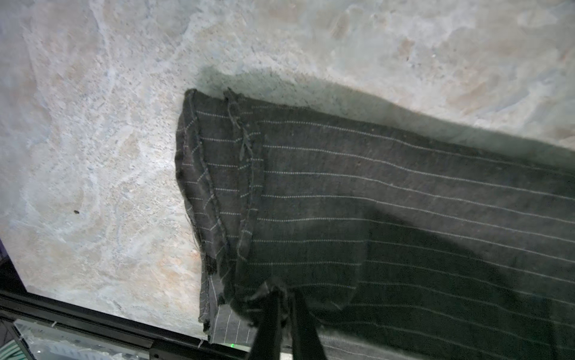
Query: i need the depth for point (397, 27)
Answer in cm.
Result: Close to 9.8 centimetres.
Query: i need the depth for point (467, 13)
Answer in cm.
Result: Close to 9.3 centimetres.
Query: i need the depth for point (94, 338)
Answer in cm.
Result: Close to 26.4 centimetres.
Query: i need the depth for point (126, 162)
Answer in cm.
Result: Close to 14.7 centimetres.
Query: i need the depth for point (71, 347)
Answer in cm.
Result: Close to 27.9 centimetres.
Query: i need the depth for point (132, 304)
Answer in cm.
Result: Close to 23.1 centimetres.
